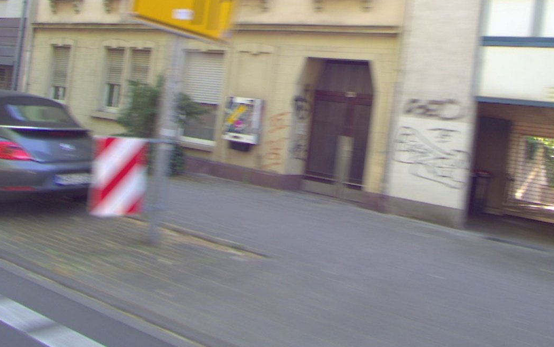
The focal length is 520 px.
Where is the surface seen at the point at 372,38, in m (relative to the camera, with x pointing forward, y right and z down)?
(10.69, 2.00, -2.72)

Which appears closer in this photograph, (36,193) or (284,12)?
(36,193)

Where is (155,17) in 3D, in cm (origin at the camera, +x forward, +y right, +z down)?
(548, -126, -156)

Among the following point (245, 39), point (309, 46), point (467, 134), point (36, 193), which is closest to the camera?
point (36, 193)

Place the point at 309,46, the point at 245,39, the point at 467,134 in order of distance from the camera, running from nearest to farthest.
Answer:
1. the point at 467,134
2. the point at 309,46
3. the point at 245,39

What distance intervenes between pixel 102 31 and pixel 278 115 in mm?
6975

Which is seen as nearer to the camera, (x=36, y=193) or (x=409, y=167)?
(x=36, y=193)

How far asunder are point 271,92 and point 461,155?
466 centimetres

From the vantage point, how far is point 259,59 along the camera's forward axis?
40.6ft

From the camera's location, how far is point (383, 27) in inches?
408

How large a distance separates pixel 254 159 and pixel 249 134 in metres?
0.64

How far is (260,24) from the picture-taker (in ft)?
40.7

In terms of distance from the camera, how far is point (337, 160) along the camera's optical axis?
12.0 m

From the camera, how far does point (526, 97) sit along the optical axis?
9.00 m

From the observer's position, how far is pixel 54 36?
56.3 ft

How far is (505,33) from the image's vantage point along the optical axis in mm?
9192

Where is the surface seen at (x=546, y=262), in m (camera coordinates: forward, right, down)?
(7.62, 4.02, 1.26)

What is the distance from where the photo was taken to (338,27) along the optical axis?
11013 millimetres

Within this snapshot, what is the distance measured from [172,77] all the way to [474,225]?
8.45 metres

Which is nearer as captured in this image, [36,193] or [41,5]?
[36,193]

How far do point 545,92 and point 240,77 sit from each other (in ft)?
22.6

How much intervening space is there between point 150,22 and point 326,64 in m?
7.30

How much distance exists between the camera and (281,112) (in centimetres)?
1204
